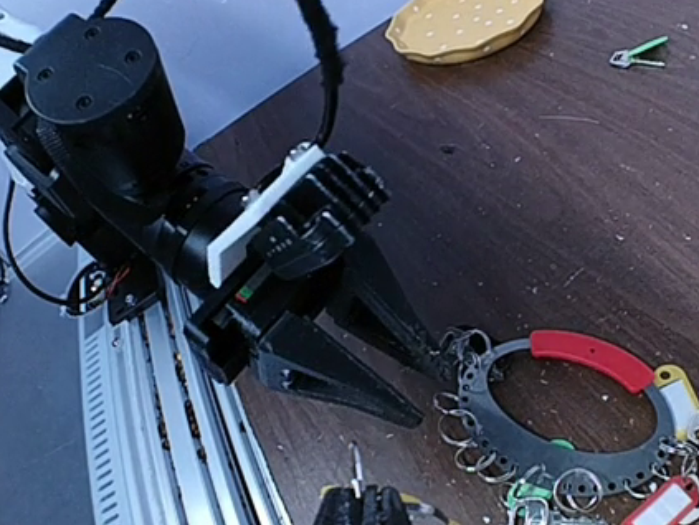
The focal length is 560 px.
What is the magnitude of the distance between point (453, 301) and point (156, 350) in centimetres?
27.3

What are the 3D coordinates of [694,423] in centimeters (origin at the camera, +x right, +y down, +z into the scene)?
(18.4, 9.1, 25.6)

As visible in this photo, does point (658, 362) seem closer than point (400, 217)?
Yes

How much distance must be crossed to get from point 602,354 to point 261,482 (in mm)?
232

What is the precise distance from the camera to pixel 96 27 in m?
0.205

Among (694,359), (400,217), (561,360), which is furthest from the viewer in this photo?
(400,217)

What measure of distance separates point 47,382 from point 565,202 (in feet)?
1.727

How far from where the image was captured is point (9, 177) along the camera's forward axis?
0.687 meters

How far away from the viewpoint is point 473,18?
0.594m

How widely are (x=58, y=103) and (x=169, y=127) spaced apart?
4.9 centimetres

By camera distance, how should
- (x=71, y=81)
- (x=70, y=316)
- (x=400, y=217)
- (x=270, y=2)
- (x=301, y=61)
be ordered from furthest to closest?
(x=301, y=61) > (x=270, y=2) > (x=70, y=316) > (x=400, y=217) > (x=71, y=81)

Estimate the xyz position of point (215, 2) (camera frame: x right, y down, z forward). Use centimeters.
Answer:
(-17.8, -33.9, 66.8)

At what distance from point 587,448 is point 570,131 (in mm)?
267

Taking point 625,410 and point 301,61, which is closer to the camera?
point 625,410

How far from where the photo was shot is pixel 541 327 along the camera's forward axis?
0.341 metres

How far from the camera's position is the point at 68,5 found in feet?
1.943

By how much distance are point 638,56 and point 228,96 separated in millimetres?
534

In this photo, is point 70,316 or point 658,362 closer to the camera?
point 658,362

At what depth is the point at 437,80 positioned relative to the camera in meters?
0.564

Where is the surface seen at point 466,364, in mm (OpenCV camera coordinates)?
(74, 65, 346)

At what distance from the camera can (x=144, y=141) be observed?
211mm

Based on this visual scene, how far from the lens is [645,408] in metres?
0.278

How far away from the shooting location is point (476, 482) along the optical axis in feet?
0.978
